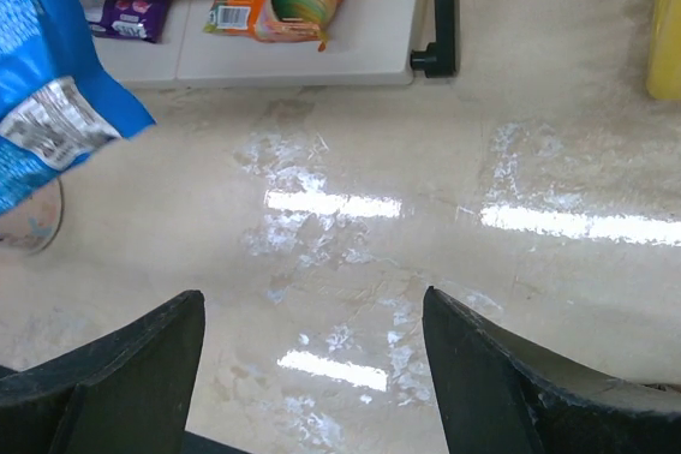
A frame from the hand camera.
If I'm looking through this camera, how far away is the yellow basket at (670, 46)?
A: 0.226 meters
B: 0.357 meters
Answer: A
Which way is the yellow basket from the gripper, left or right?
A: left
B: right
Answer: B
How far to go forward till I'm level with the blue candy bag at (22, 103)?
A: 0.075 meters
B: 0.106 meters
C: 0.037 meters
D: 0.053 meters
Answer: D
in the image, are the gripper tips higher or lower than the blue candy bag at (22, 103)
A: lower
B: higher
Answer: A
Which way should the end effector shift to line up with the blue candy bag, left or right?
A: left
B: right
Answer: A
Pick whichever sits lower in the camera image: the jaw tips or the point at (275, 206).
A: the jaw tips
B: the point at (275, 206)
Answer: A
